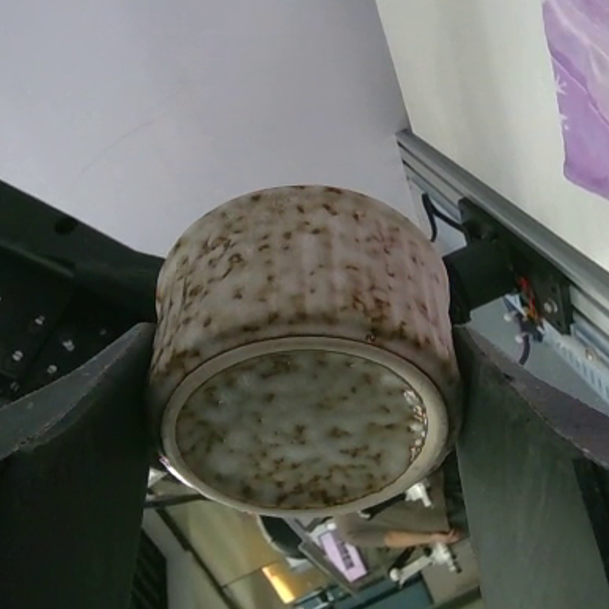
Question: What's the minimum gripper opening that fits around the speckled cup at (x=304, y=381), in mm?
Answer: 56

